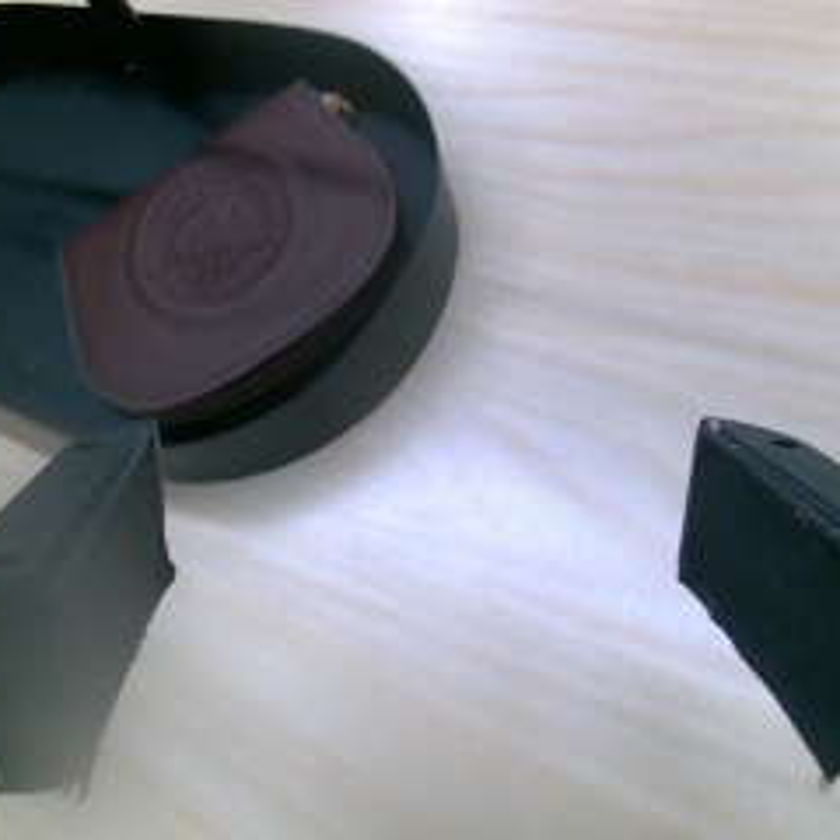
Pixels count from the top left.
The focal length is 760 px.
The camera sees the brown leather coin pouch at [218, 271] at a depth of 21.9 centimetres.
The physical width of the brown leather coin pouch at [218, 271] comes out to 10.5 centimetres.
